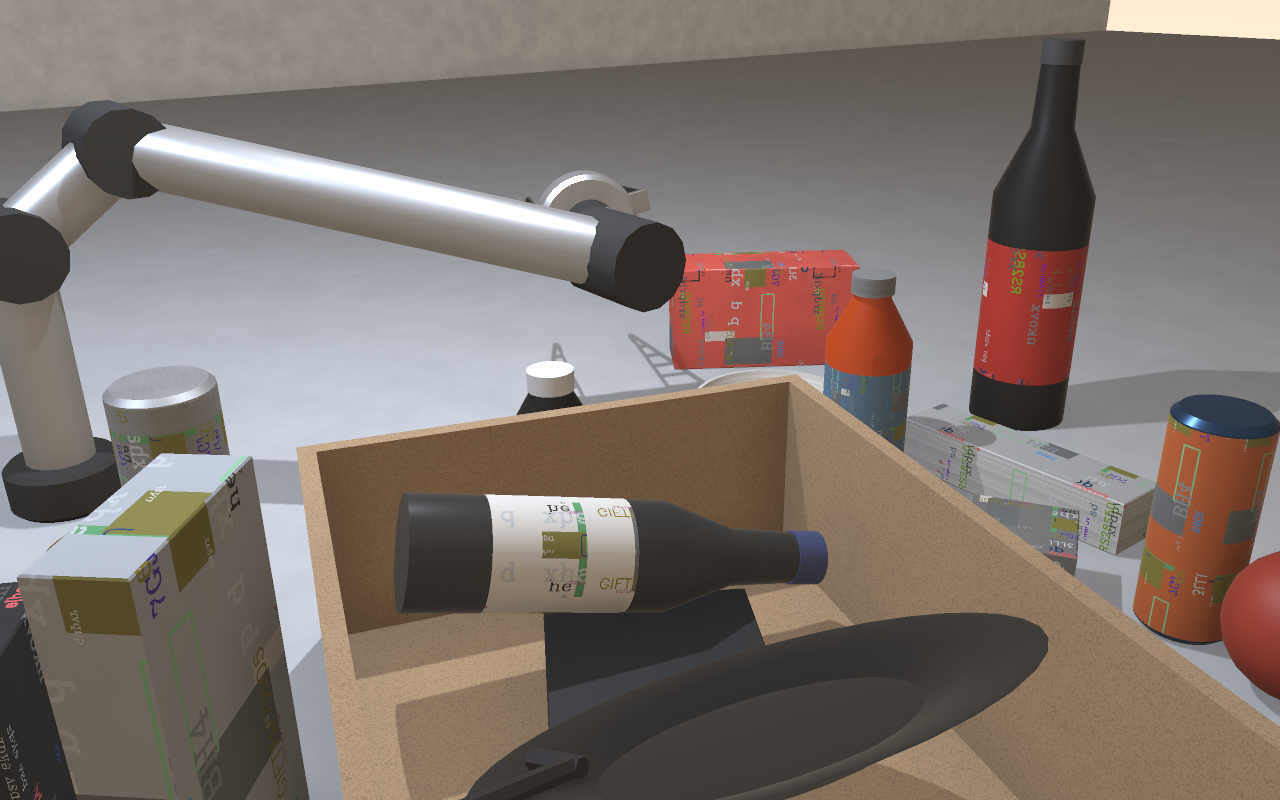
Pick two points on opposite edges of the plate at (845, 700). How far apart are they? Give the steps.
True size ≈ 19.5 cm
Edges: (541, 792), (1047, 640)
Size in the image = √((1047 − 541)² + (792 − 640)²) = 528 px
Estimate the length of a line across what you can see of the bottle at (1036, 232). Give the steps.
True size ≈ 7.4 cm
Edges: (989, 225), (1089, 240)
Size in the image = √((1089 − 989)² + (240 − 225)²) = 101 px
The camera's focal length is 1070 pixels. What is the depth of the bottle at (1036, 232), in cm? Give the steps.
Depth = focal length × true size / size in the image = 1070 × 7.4 / 101 = 78.4 cm
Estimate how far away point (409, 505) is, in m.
0.52
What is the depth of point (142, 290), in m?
1.29
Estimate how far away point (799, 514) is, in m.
0.67
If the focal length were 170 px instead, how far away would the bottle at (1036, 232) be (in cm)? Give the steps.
Depth = focal length × true size / size in the image = 170 × 7.4 / 101 = 12.5 cm
